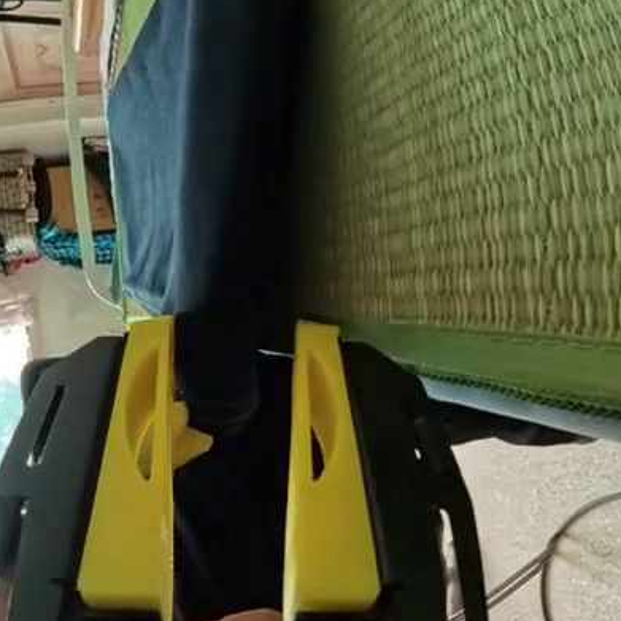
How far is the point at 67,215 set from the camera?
2479 millimetres

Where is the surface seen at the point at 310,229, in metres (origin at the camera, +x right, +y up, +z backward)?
(0.001, 0.046, -0.252)

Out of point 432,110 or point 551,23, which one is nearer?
point 551,23

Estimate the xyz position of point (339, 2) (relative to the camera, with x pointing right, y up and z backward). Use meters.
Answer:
(0.020, 0.158, -0.202)

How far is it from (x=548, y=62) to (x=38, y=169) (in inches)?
118.12

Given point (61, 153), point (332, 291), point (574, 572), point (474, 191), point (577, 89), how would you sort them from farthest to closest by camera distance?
point (61, 153)
point (574, 572)
point (332, 291)
point (474, 191)
point (577, 89)

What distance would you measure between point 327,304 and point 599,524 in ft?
2.734

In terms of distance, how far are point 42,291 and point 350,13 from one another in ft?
11.890

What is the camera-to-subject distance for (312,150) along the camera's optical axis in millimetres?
243

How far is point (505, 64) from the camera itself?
12.7cm

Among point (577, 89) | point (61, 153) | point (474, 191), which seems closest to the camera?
point (577, 89)

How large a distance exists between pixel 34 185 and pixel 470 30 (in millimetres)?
2826

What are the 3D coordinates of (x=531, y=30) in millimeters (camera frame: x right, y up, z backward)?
(71, 85, -116)

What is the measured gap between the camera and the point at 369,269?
207mm

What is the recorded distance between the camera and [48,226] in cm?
246.2

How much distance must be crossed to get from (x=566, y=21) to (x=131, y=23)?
2.732 feet

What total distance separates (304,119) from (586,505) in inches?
34.34

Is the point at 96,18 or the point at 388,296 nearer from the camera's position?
the point at 388,296

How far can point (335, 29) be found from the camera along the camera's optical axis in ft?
0.682

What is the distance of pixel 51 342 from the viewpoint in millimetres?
3177

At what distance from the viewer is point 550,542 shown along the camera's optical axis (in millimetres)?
807

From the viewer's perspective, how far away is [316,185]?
0.242 m

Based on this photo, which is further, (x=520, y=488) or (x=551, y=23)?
(x=520, y=488)
